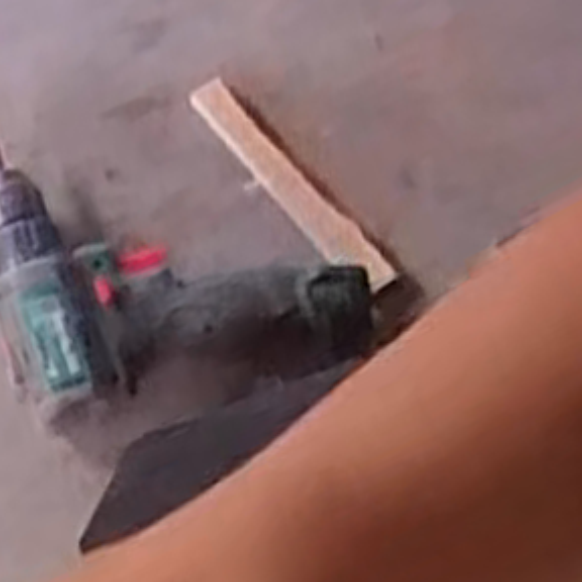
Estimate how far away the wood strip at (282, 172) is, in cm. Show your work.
Edge pixels: (197, 87), (387, 287)
True span ≈ 16.0 cm
Span in pixels = √((387 - 197)² + (287 - 87)²) = 276 px
Focal length ≈ 1570 px
Depth = focal length · true span / span in pixels = 1570 · 16.0 / 276 = 91.0 cm
